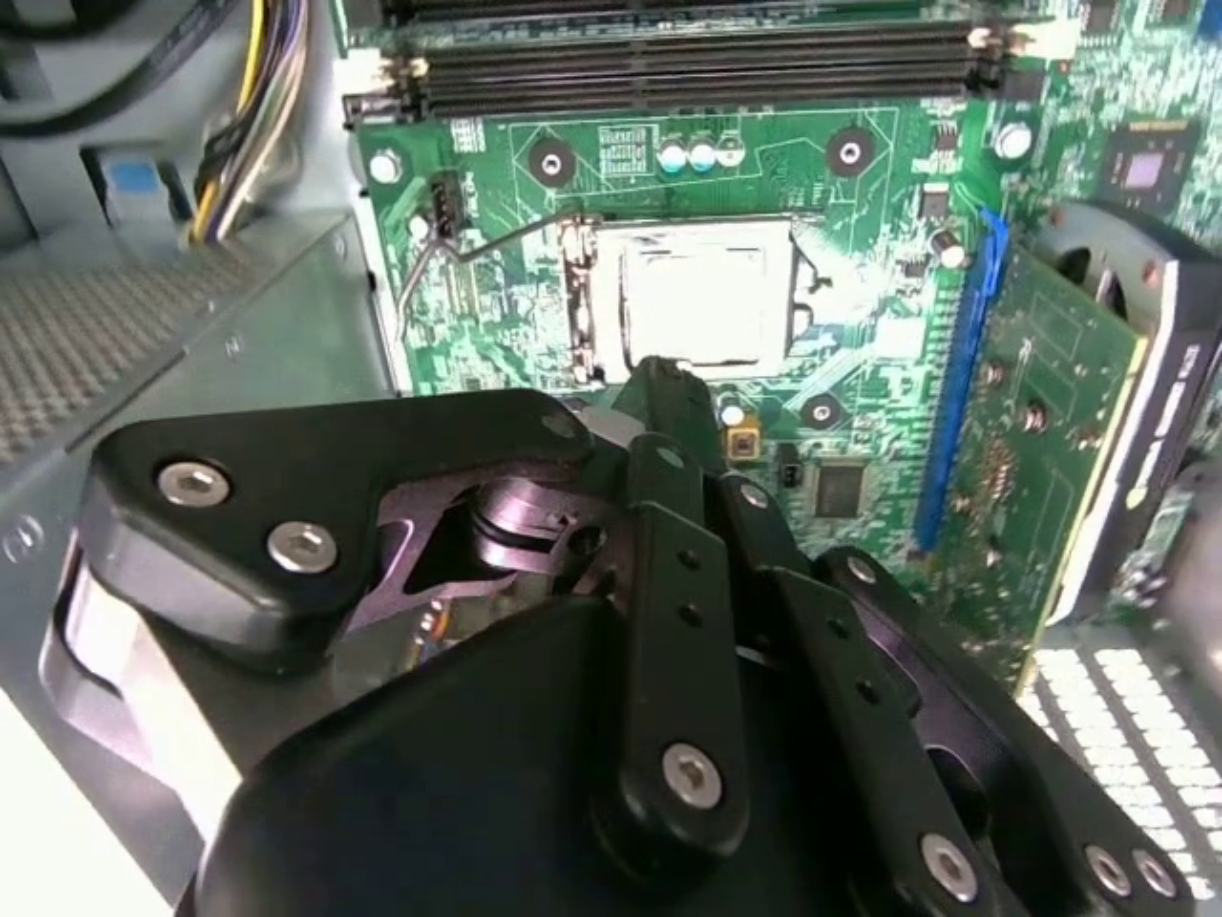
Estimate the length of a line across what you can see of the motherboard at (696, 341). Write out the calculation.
Real size: about 18.6 cm
Edge pixels: (390, 341), (1142, 341)
Size in the image = 1142 - 390 = 752 px
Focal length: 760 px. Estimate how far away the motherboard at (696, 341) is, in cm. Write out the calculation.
Distance from the camera = focal length * real size / size in the image = 760 * 18.6 / 752 = 18.8 cm
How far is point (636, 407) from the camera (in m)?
0.146
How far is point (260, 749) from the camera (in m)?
0.063
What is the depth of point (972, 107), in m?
0.179
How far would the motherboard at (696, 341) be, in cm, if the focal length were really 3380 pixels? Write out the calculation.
Distance from the camera = focal length * real size / size in the image = 3380 * 18.6 / 752 = 83.6 cm
